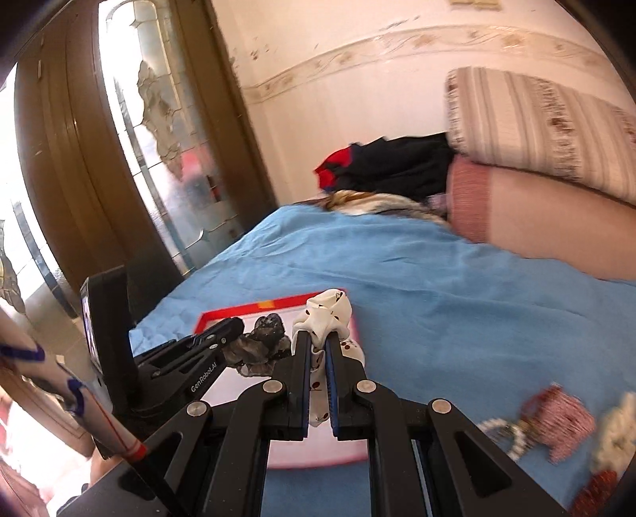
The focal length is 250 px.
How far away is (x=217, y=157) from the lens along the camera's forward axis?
0.910m

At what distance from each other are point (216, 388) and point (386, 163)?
0.683 metres

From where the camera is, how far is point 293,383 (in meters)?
0.082

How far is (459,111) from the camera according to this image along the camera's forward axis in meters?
0.361

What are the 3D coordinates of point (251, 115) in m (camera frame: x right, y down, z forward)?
(-0.293, -0.749, 0.944)

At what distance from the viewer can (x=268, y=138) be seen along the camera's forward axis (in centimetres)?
104.1

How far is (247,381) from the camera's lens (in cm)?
30.5

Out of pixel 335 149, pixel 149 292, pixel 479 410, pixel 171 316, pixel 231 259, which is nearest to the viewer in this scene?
pixel 479 410

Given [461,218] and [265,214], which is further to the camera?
[265,214]

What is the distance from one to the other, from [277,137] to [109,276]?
3.783ft

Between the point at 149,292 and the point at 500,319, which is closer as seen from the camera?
the point at 500,319

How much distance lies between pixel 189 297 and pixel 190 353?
16.31 inches

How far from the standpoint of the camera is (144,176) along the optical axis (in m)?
0.699

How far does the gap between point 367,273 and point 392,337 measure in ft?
0.512

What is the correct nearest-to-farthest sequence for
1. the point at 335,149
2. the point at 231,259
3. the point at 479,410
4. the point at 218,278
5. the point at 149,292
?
the point at 479,410, the point at 218,278, the point at 231,259, the point at 149,292, the point at 335,149

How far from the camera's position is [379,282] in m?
0.418

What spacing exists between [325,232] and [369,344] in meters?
0.335

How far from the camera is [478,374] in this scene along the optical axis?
233 mm

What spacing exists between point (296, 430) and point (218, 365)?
0.387 ft

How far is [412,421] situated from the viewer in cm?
6.2

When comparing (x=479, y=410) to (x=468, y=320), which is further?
(x=468, y=320)

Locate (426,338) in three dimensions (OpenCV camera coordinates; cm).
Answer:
(15.5, 8.7, 30.4)

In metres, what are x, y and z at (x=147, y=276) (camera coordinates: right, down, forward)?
(-0.642, 0.004, 0.785)
